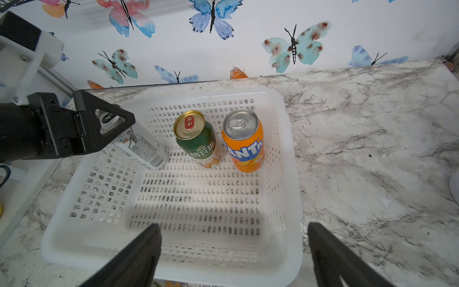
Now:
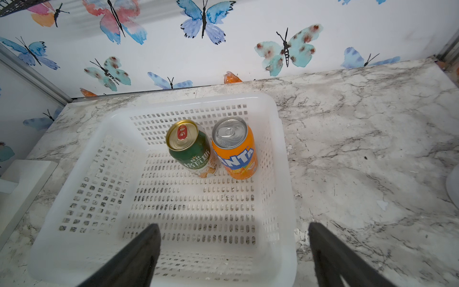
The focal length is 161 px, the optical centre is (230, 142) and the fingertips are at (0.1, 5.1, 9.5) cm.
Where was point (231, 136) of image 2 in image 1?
[242, 128]
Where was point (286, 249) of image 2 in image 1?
[292, 240]
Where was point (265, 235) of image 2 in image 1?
[269, 227]
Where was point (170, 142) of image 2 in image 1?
[177, 131]
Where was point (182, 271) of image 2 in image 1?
[190, 258]
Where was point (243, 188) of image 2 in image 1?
[248, 182]
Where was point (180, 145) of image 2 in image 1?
[187, 134]
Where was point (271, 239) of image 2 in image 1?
[276, 231]
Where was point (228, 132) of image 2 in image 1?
[239, 124]
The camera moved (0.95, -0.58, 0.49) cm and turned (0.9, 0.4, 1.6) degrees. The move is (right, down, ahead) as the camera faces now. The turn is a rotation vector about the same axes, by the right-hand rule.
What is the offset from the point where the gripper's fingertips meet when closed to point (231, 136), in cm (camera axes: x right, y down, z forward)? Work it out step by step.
In image 1: (242, 128)
Lens distortion: small
With the camera's turn undone = (242, 128) rotated by (-0.9, -0.4, -1.6) degrees = (240, 130)
Disparity in x = 240 - 231 = 9 px, too small to triangulate
Estimated depth ≈ 22.5 cm
Right of the camera = (x - centre x) × depth / focal length = (231 - 230) × 22.5 / 161 = 0.1 cm
Down from the camera = (y - centre y) × depth / focal length = (136 - 142) × 22.5 / 161 = -0.8 cm
Offset = (right, down, depth) - fingertips = (0.1, -0.8, 22.5) - (0.1, 5.1, 9.5) = (0.0, -5.9, 13.0) cm
Is that point where the fingertips would close? no
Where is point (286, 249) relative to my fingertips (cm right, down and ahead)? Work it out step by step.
In image 1: (292, 240)
Lens distortion: small, but non-square pixels can throw off triangulation
Estimated depth ≈ 16.3 cm
Right of the camera ≈ 5.7 cm
Down from the camera ≈ 10.1 cm
Offset = (right, down, depth) - fingertips = (5.7, 10.1, 16.3) - (0.1, 5.1, 9.5) = (5.6, 5.0, 6.8) cm
Is that point where the fingertips would close? no
